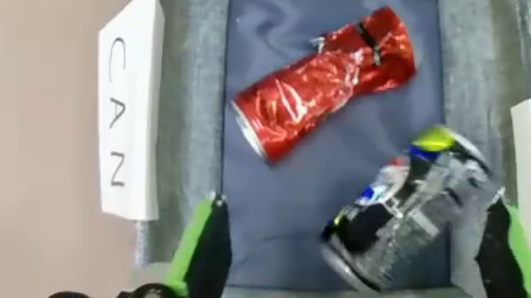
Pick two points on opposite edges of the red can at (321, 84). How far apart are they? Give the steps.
Real size ~ 12.3 cm
Edges: (243, 132), (408, 32)
Size in pixels = sqrt((408 - 243)**2 + (132 - 32)**2) = 193 px
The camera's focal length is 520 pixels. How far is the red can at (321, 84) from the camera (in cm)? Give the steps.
Depth = focal length * real size / size in pixels = 520 * 12.3 / 193 = 33.1 cm
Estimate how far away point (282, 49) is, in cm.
37.4
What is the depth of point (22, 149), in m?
0.361
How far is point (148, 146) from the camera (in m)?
0.267
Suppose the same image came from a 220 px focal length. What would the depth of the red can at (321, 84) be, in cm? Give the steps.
Depth = focal length * real size / size in pixels = 220 * 12.3 / 193 = 14.0 cm
